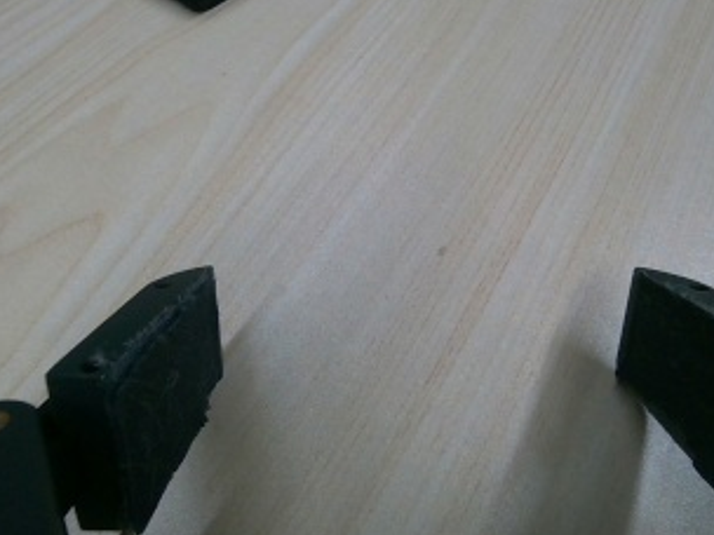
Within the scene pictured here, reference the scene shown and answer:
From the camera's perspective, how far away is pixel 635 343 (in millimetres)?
86

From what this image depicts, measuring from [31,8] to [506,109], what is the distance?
148mm

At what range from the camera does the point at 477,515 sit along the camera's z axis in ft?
0.30

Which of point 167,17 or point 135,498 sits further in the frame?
point 167,17

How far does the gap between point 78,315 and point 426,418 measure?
78mm

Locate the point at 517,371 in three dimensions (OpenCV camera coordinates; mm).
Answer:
(34, 22, 105)

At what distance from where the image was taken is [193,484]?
0.10 metres

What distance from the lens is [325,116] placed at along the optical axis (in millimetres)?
137

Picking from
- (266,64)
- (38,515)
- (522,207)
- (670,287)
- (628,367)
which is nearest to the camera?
(38,515)

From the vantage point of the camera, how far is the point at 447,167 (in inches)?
5.07

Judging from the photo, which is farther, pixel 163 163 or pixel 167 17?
pixel 167 17

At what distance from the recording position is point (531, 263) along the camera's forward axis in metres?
0.12

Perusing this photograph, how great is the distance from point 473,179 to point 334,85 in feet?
0.16

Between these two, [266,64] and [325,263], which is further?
[266,64]

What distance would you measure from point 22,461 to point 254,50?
4.99 inches

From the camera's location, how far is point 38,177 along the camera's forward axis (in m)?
0.13

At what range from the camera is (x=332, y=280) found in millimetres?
115

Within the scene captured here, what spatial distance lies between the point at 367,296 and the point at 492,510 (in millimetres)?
49

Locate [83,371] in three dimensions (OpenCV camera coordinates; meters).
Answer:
(-0.033, 0.013, 0.063)

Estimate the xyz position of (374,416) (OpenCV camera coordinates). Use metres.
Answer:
(0.004, 0.030, 0.102)

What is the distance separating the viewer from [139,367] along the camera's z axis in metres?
0.07

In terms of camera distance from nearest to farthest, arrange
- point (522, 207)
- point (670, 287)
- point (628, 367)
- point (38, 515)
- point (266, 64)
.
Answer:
point (38, 515) → point (670, 287) → point (628, 367) → point (522, 207) → point (266, 64)

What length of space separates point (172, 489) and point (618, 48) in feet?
0.54
